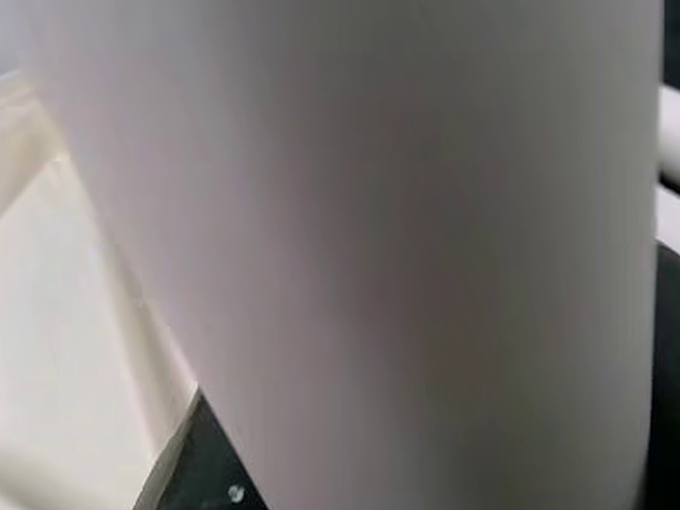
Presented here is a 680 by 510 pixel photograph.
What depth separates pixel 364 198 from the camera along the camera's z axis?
51mm

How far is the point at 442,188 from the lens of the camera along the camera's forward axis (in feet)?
0.166

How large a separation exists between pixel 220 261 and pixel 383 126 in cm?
1.8

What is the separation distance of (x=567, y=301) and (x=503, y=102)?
0.019m

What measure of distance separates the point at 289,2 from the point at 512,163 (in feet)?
0.064

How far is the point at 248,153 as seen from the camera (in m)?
0.051

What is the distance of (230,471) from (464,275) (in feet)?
0.089

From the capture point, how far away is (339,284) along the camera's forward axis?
0.055 metres

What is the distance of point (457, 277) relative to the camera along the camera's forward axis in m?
0.054

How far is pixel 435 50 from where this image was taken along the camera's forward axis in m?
0.046

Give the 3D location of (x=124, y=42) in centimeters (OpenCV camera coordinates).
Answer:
(-1.5, -1.5, 4.9)

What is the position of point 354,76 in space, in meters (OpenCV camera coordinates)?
(0.001, -0.012, 0.047)

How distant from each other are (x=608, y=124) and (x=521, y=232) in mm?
11

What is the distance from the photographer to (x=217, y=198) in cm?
5.4

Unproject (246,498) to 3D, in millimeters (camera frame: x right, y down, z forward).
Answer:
(-8, 21, 61)

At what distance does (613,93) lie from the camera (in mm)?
52

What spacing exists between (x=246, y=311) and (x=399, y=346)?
0.013 m

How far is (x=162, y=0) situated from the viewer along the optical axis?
0.151 feet
